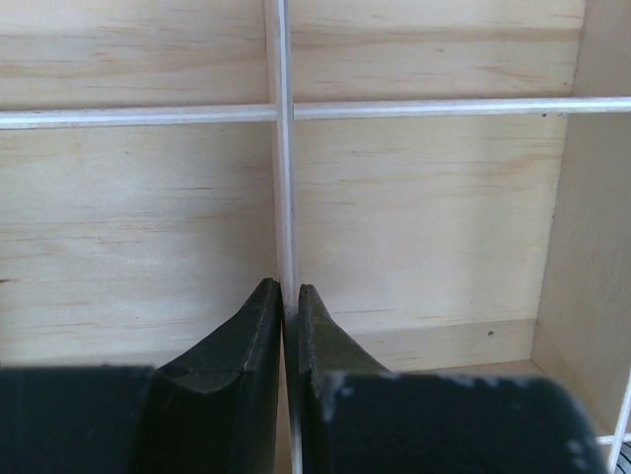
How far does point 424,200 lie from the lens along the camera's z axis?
15.6 centimetres

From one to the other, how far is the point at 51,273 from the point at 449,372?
0.519ft

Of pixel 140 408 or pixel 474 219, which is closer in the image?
pixel 140 408

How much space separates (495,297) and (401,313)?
3.9 centimetres

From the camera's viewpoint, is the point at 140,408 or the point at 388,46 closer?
the point at 140,408

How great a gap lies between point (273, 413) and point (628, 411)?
0.438 feet

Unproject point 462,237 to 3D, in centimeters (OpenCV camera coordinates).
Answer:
(5.6, 0.0, 16.2)

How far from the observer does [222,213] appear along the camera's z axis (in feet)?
0.48

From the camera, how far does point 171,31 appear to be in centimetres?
12.8

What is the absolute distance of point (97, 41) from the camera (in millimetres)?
127

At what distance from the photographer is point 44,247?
14.4cm

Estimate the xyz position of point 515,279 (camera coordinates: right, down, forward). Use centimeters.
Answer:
(7.9, 1.7, 17.0)

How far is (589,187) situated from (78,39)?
174mm

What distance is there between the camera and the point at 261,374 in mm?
78

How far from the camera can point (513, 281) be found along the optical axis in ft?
0.56

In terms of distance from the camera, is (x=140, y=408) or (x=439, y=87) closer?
(x=140, y=408)

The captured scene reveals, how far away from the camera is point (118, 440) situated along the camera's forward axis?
0.03m
